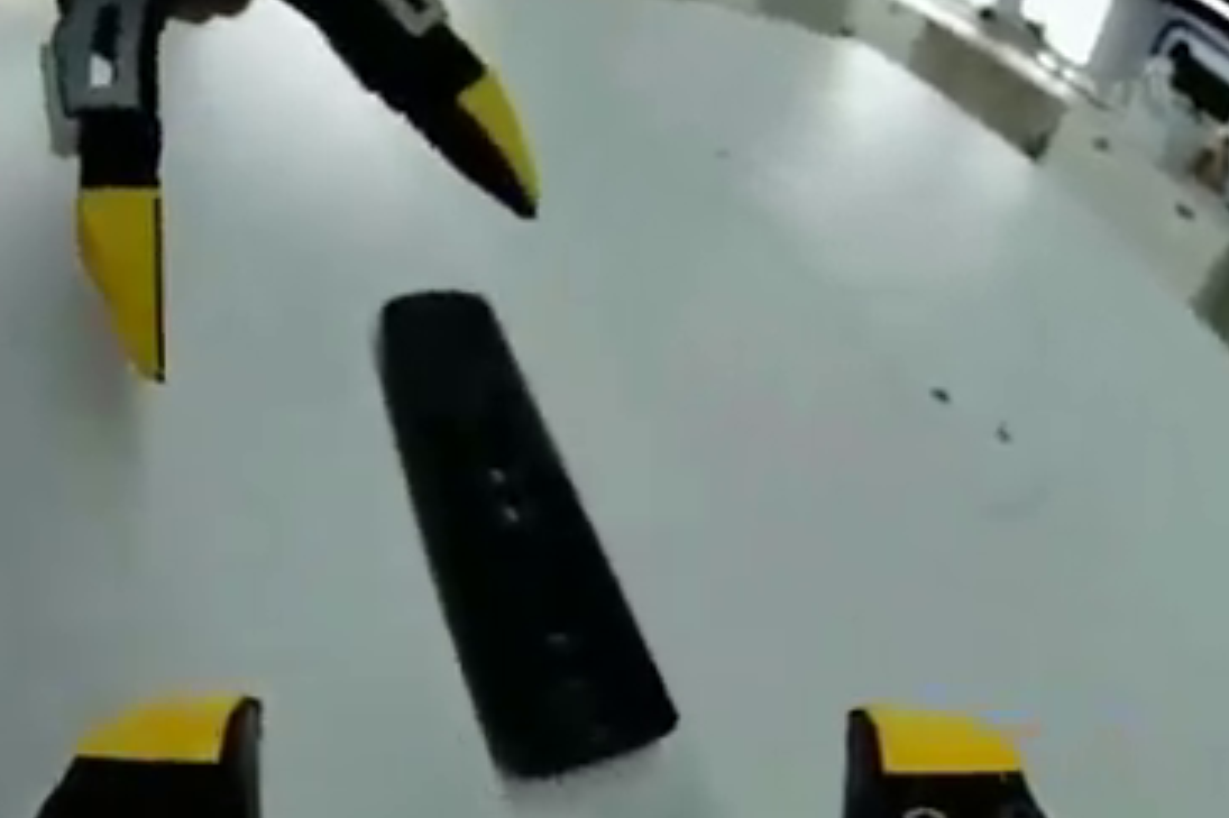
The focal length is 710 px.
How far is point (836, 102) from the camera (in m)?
0.592
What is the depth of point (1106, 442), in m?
0.282
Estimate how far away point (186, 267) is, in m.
0.232
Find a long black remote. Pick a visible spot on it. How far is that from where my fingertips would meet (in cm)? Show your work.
Where the fingertips would meet: pixel (606, 653), depth ≈ 12.8 cm
Long black remote: pixel (567, 691), depth ≈ 14.2 cm
Ahead = object depth - fingertip depth = 14.2 - 12.8 = 1.4 cm
Right of the fingertips ≈ -0.7 cm
Down from the fingertips ≈ 1.5 cm
Straight-line distance = √(ahead² + right² + down²) = √(1.4² + (-0.7)² + 1.5²) = 2.2 cm
